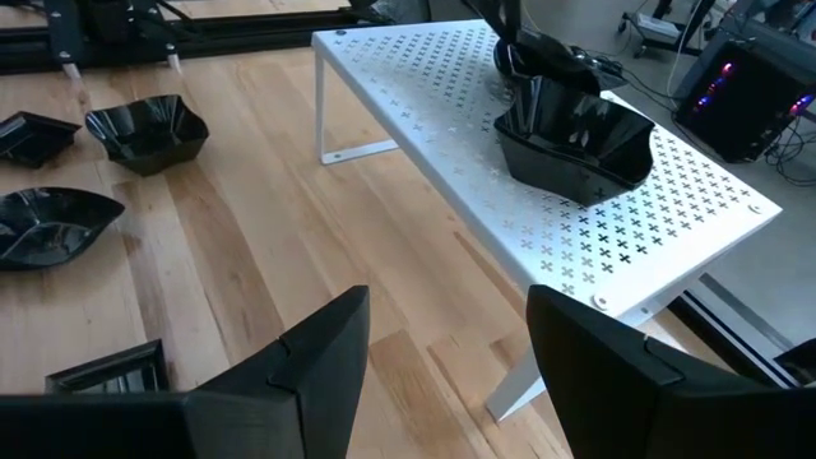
The Euclidean distance from the gripper fingertips to the small black dish at [151, 133] is 43.6 cm.
In the left-right direction, the white perforated metal stand at [358, 153] is displaced from the claw by 7.6 cm left.
For the jaws to point directly at the glossy black wavy-edged plate at [574, 138], the camera frame direction is up.
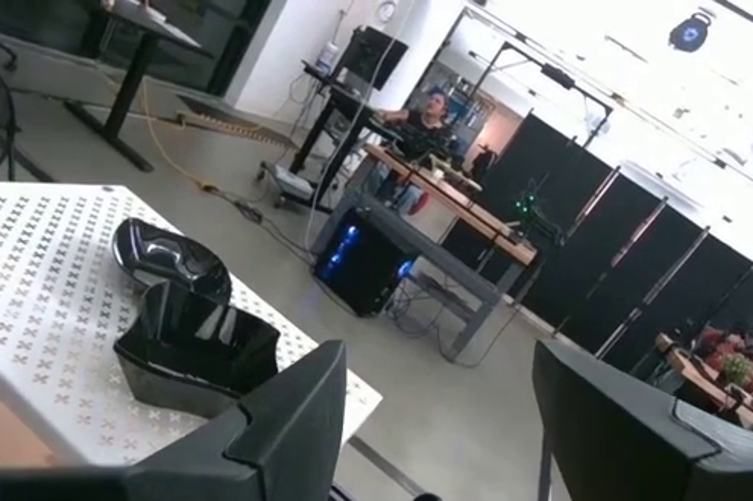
The Euclidean distance from the gripper fingertips to the small black dish at [198, 348] is 26.9 cm.
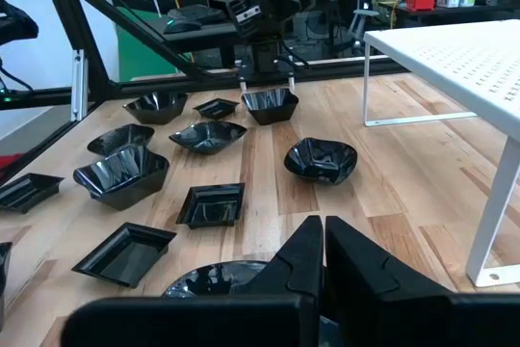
The Euclidean distance from the gripper fingertips to the glossy black wavy-edged mini plate at [24, 193] is 42.9 cm.
